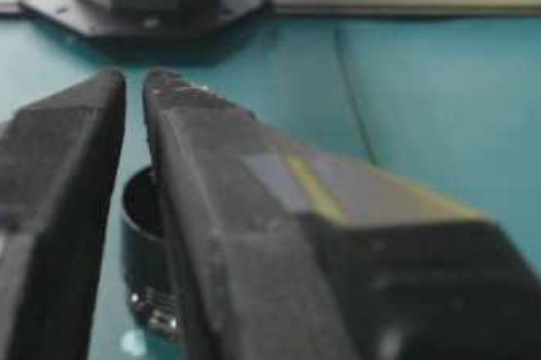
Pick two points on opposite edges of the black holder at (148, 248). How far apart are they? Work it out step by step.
Real size ≈ 8.0 cm
Opposite edges: (132, 176), (155, 334)
Apparent size = √((155 − 132)² + (334 − 176)²) = 160 px
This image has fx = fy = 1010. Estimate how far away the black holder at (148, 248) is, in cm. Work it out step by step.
Distance from the camera = focal length × real size / apparent size = 1010 × 8.0 / 160 = 50.5 cm
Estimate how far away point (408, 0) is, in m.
0.876
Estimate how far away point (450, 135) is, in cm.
68.4
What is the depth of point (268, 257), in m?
0.065
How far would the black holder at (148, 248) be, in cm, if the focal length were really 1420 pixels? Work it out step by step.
Distance from the camera = focal length × real size / apparent size = 1420 × 8.0 / 160 = 71.0 cm
